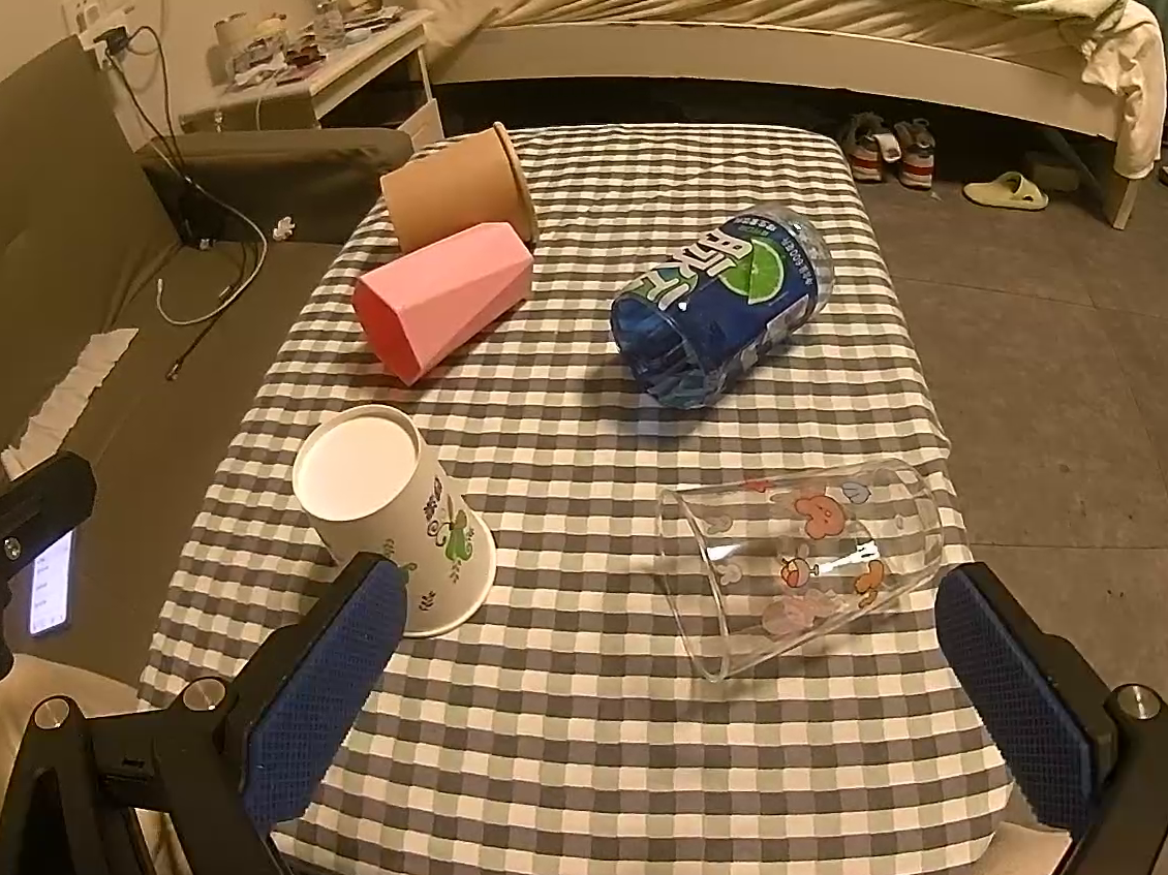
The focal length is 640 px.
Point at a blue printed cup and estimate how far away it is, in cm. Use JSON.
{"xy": [727, 319], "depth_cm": 29.3}
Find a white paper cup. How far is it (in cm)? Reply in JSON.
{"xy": [401, 521], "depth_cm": 20.4}
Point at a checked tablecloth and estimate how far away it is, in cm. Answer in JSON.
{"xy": [572, 770], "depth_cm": 20.3}
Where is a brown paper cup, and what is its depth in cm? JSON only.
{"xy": [458, 190], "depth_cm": 36.4}
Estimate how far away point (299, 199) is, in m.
0.800
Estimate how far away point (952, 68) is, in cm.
120.6
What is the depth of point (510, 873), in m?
0.173
